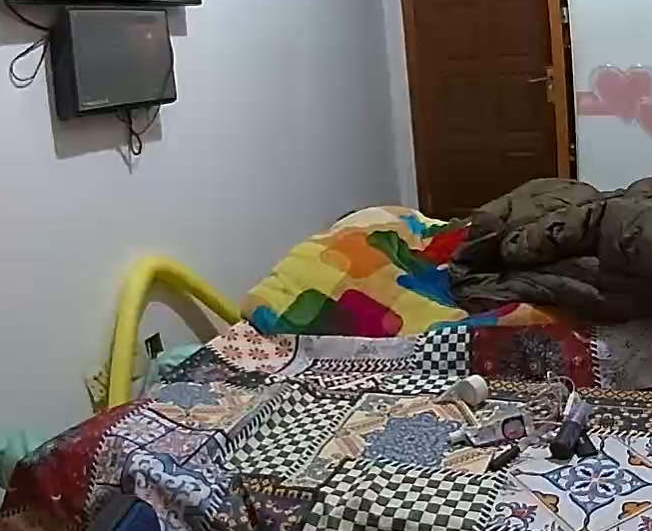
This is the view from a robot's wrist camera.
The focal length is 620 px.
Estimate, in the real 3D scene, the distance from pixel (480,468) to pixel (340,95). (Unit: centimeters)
240 centimeters
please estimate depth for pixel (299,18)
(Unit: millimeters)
2476 millimeters
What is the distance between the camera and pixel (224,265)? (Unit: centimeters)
212 centimeters
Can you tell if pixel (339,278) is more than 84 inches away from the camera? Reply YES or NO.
NO
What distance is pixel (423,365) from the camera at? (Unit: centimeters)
101 centimeters
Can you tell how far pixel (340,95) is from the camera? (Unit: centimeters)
282 centimeters
